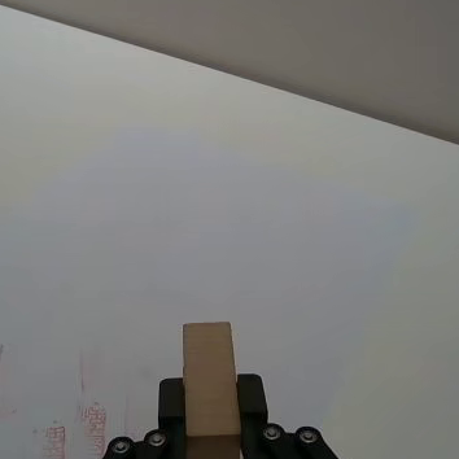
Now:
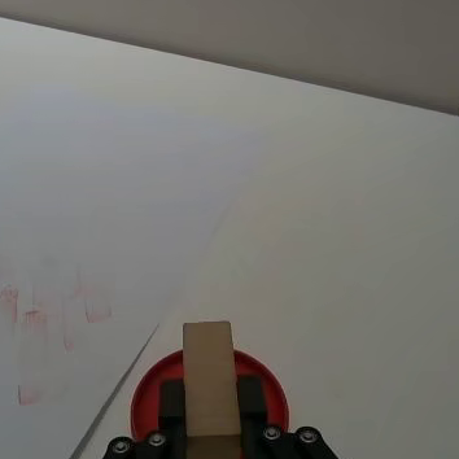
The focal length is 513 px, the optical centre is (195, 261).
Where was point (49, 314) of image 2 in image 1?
hidden
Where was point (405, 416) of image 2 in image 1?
out of view
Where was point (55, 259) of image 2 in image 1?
[153, 370]
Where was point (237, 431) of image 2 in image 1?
on the gripper
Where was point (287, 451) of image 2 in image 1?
on the gripper
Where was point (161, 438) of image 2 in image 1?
on the gripper
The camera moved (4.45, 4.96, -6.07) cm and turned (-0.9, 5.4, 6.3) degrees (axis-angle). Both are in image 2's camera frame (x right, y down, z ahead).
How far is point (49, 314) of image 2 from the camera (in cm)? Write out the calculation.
Match in image 1: hidden, so can't triangulate
Depth by eye ≈ 26.2 cm
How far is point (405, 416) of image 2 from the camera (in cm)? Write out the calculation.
Match in image 1: out of view, so can't triangulate
Depth by eye ≈ 22.6 cm
